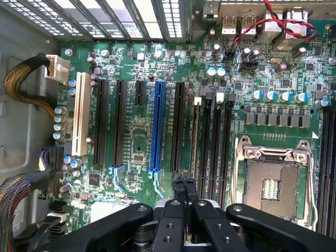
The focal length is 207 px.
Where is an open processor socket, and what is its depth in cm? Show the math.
Location: (271, 186)
Opposite edges: (231, 179), (313, 185)
Apparent span = √((313 - 231)² + (185 - 179)²) = 82 px
Actual span ≈ 7.6 cm
Distance from the camera = focal length × actual span / apparent span = 207 × 7.6 / 82 = 19.2 cm
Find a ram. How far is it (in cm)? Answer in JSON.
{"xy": [194, 142], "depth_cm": 20.9}
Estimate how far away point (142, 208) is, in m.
0.101
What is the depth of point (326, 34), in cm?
19.8
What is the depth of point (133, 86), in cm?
22.1
